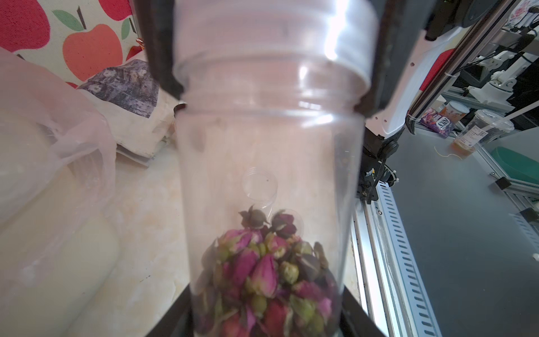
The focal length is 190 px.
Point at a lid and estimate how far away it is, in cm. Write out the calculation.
Location: (459, 107)
Opposite edges: (449, 101), (468, 112)
Size in the image = sqrt((468 - 449)^2 + (112 - 101)^2) = 22 px
Physical size: about 8.4 cm
Distance from the camera = focal length * physical size / size in the image = 190 * 8.4 / 22 = 72.5 cm
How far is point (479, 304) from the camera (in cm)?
34.8
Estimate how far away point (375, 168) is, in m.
0.446
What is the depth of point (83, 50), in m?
0.506
